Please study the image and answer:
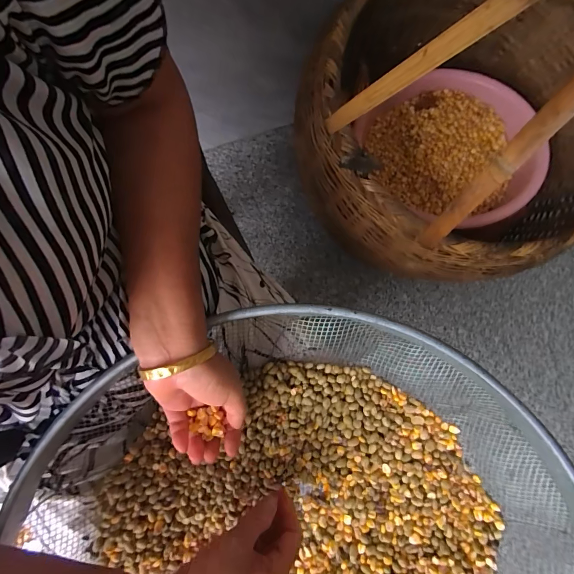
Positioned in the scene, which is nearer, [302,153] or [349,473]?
[349,473]

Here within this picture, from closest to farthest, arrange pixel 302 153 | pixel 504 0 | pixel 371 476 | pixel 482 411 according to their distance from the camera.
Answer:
pixel 504 0
pixel 482 411
pixel 371 476
pixel 302 153

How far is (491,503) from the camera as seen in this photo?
34.5cm

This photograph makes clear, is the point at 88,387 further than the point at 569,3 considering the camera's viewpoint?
No

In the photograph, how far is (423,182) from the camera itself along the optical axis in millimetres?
601

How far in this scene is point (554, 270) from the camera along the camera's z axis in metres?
0.830

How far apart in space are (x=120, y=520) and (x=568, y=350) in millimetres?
939

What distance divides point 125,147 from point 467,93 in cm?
64.3

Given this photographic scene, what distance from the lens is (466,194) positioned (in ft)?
1.199

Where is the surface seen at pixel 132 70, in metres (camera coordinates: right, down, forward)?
(-0.094, -0.131, 0.202)

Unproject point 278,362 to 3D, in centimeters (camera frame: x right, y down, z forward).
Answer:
(-0.9, 8.1, 36.0)

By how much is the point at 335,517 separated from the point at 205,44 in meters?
0.685

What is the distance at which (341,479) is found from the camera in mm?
359

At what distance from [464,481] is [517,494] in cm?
4.5

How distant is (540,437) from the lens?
285 millimetres

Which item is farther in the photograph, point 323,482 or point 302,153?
point 302,153

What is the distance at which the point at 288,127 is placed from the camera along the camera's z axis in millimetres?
827

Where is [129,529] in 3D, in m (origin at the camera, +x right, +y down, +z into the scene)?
(-0.158, 0.242, 0.326)

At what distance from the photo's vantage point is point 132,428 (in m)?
0.365

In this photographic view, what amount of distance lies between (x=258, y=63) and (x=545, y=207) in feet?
1.929

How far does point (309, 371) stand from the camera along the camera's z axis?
360mm

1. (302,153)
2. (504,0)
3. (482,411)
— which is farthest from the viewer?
(302,153)

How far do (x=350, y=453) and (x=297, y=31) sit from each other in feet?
2.147
